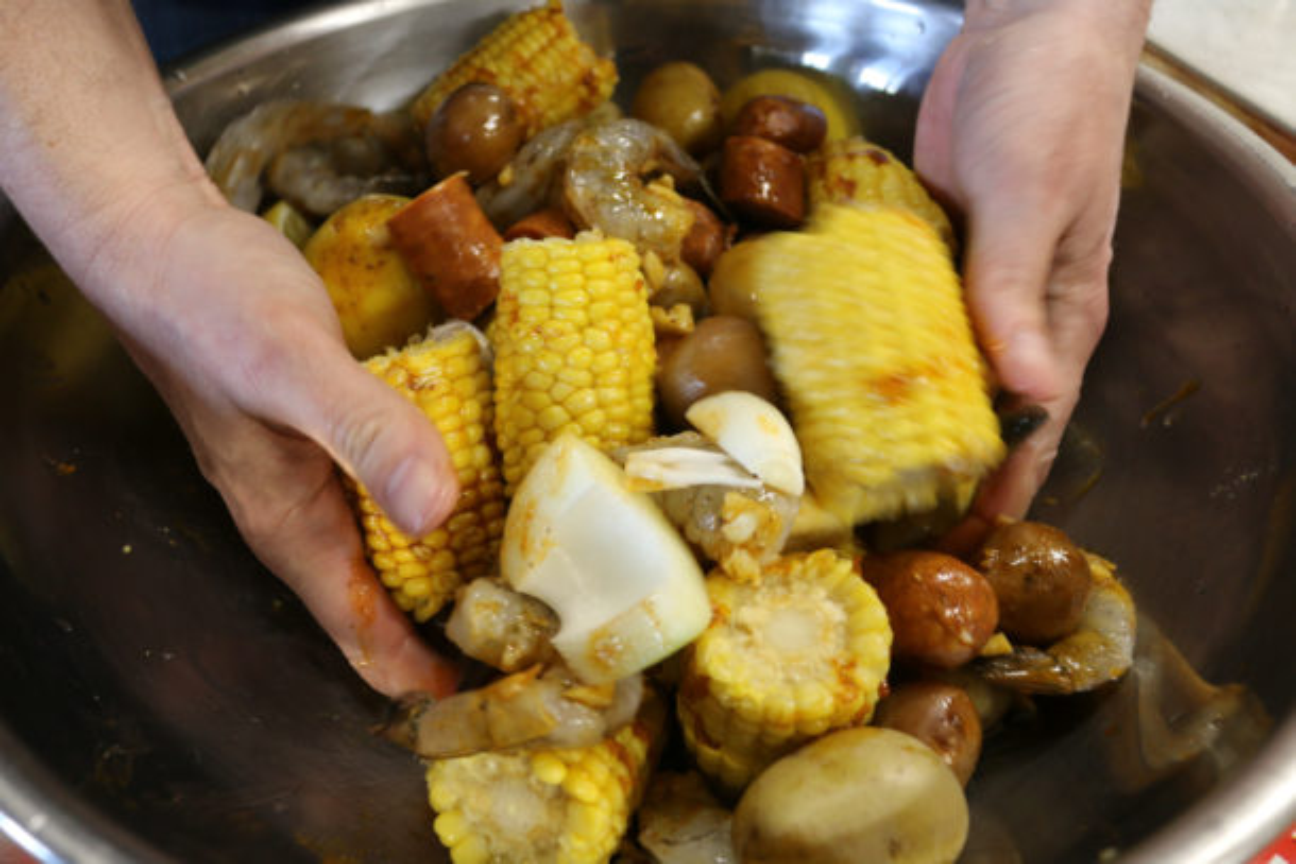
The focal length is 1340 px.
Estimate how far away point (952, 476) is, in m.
0.35
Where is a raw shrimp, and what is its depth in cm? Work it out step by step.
Position in the image: (517, 714)
Opposite edges: (383, 731), (642, 699)
Size in pixels = √((642 - 383)² + (731 - 699)²) = 261 px
Real size ≈ 5.9 cm
Depth = focal length × real size / size in pixels = 1340 × 5.9 / 261 = 30.3 cm
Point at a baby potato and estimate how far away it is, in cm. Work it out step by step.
Position in the image: (368, 277)
Opposite edges: (347, 204), (391, 344)
Size in pixels = √((391 - 347)² + (344 - 204)²) = 147 px
Real size ≈ 4.6 cm
Depth = focal length × real size / size in pixels = 1340 × 4.6 / 147 = 41.9 cm
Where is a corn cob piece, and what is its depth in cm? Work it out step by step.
Position in the image: (876, 361)
Opposite edges: (825, 204), (923, 510)
Size in pixels = √((923 - 825)² + (510 - 204)²) = 321 px
Real size ≈ 8.7 cm
Depth = focal length × real size / size in pixels = 1340 × 8.7 / 321 = 36.3 cm
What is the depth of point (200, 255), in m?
0.33
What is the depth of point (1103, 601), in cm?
37.5
